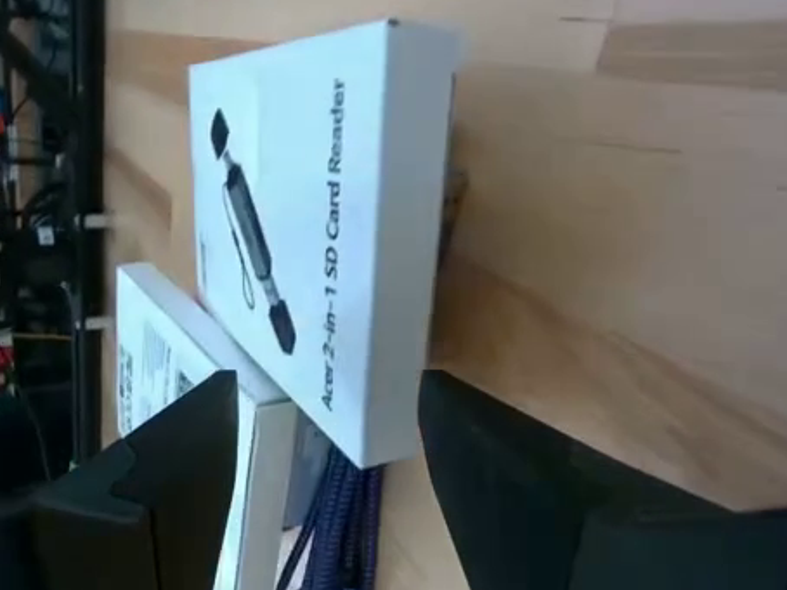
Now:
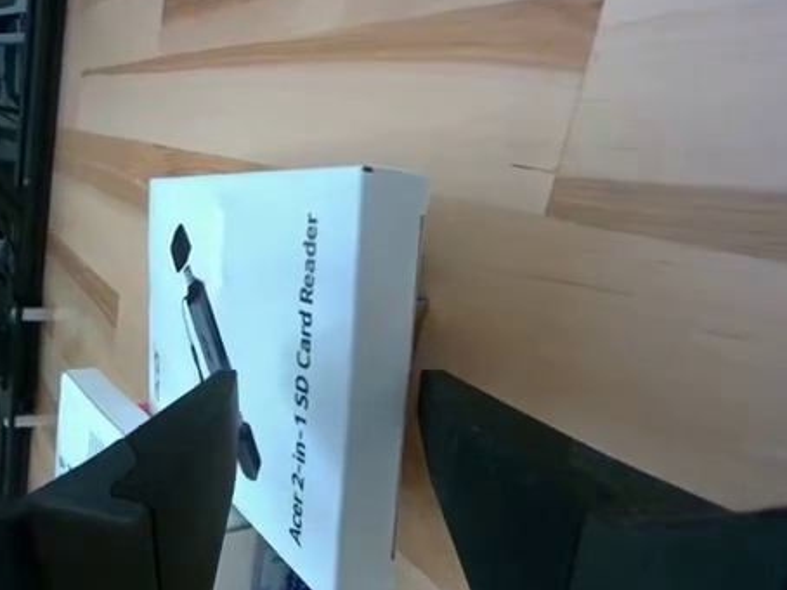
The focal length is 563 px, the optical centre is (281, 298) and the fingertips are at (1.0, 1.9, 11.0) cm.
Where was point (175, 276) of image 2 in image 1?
[216, 163]
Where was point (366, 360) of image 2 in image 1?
[392, 228]
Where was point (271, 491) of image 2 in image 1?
[305, 363]
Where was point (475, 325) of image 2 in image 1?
[516, 196]
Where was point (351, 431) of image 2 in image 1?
[376, 304]
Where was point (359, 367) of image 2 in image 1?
[385, 234]
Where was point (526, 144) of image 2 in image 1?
out of view
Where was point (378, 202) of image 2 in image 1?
[406, 58]
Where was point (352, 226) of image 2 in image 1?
[378, 86]
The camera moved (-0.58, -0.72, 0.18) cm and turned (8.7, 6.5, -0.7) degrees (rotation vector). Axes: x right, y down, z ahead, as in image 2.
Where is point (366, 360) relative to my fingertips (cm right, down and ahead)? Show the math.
Same point in image 1: (392, 228)
Lens distortion: small
With the camera's turn undone = (392, 228) rotated by (-8.7, -6.5, 0.7) degrees = (326, 315)
Disparity in y = 315 − 360 = -45 px
Pixels from centre = 315 − 298 = 17 px
Depth = (focal length × move down − pixels from centre × move ahead) / disparity = (563 × (-0.72) − 17 × 0.18) / (-45) = (-405.36 − 3.06) / (-45) = -408.42 / (-45) = 9.1 cm
Right of the camera = (x − centre x) × depth / focal length = (366 − 281) × 9.1 / 563 = 1.4 cm
Down from the camera = (y − centre y) × depth / focal length = (360 − 298) × 9.1 / 563 = 1.0 cm
From the fingertips = (right, down, depth) − fingertips = (1.4, 1.0, 9.1) − (1.0, 1.9, 11.0) = (0.4, -0.9, -1.9) cm
Between the fingers? maybe
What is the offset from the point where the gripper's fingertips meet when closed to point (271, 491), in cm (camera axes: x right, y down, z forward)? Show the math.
Same point in image 1: (305, 363)
Lens distortion: small
With the camera's turn undone = (305, 363) rotated by (-8.7, -6.5, 0.7) degrees = (239, 452)
Disparity in y = 452 − 491 = -39 px
Pixels from centre = 452 − 298 = 154 px
Depth = (focal length × move down − pixels from centre × move ahead) / disparity = (563 × (-0.72) − 154 × 0.18) / (-39) = (-405.36 − 27.72) / (-39) = -433.08 / (-39) = 11.1 cm
Right of the camera = (x − centre x) × depth / focal length = (271 − 281) × 11.1 / 563 = -0.2 cm
Down from the camera = (y − centre y) × depth / focal length = (491 − 298) × 11.1 / 563 = 3.8 cm
From the fingertips = (right, down, depth) − fingertips = (-0.2, 3.8, 11.1) − (1.0, 1.9, 11.0) = (-1.2, 1.9, 0.1) cm
Between the fingers? no
